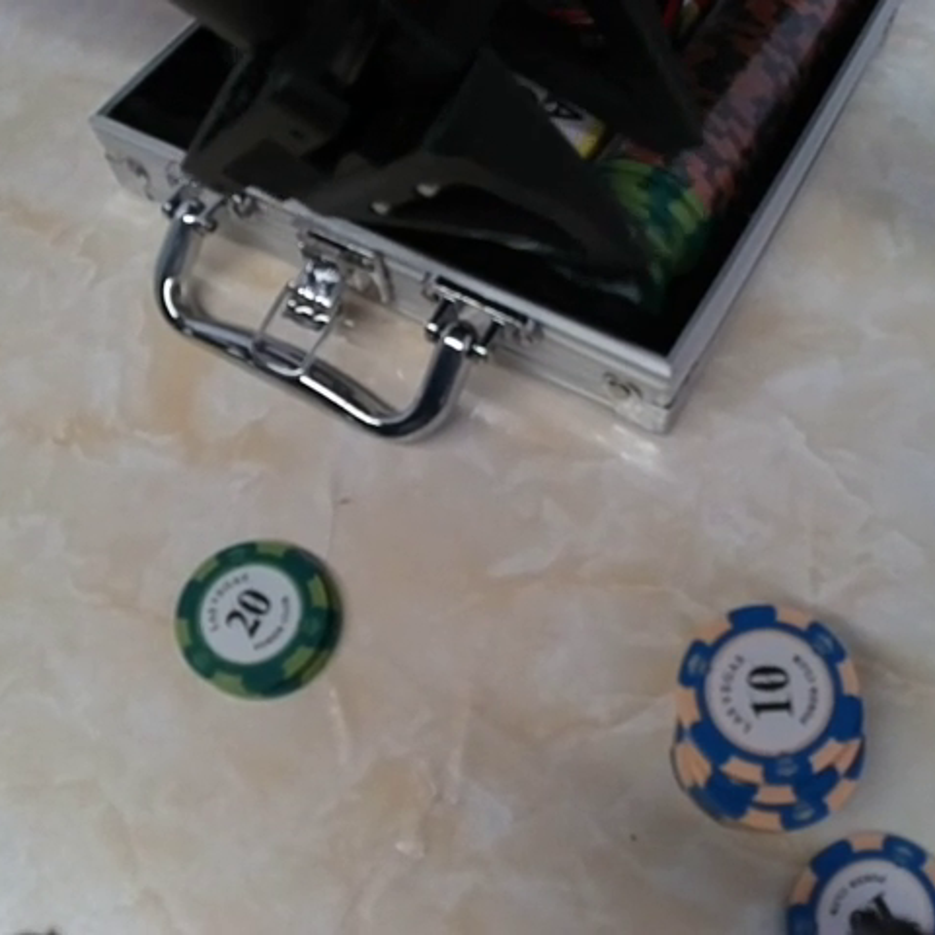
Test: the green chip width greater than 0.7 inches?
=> Yes.
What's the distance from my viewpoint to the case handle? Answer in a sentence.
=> Seen from the camera, the case handle lies at a depth of 10.8 inches.
